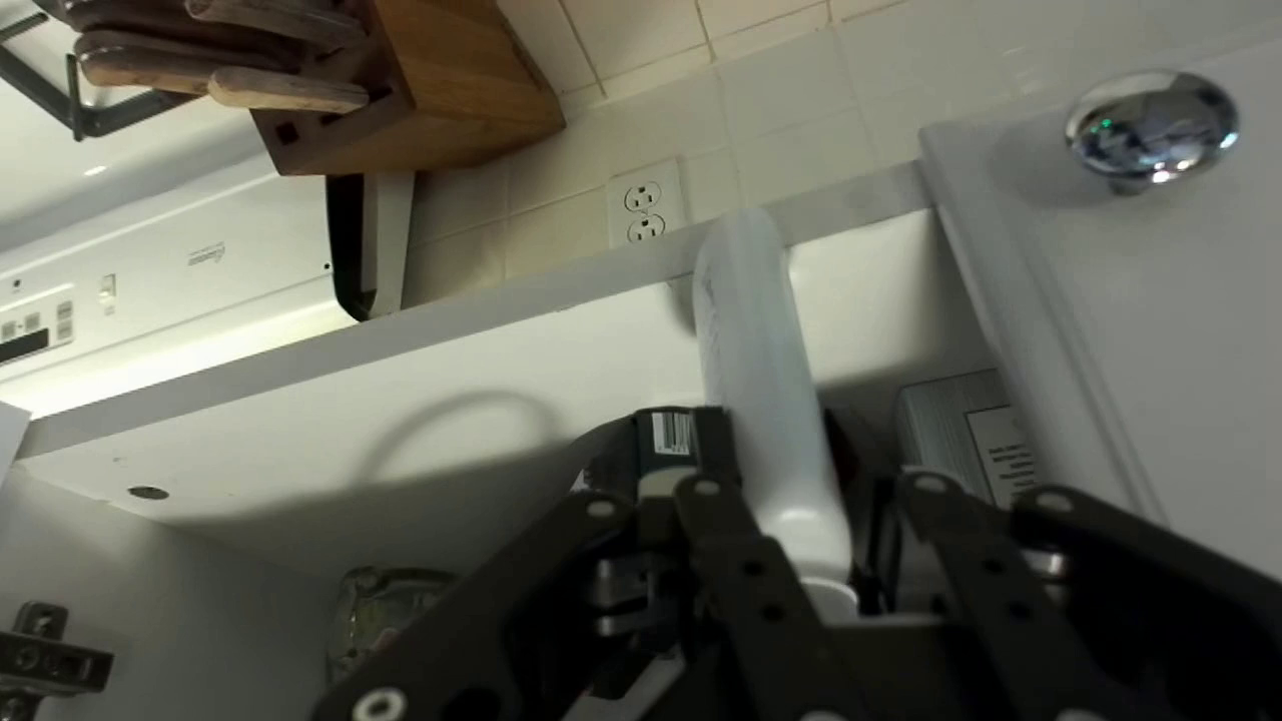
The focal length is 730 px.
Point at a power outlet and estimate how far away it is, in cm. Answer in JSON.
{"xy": [643, 191], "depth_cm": 66.2}
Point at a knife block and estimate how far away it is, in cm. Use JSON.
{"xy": [461, 106], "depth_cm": 52.1}
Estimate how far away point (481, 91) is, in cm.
56.3
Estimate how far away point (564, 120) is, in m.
0.738
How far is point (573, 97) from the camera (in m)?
0.737
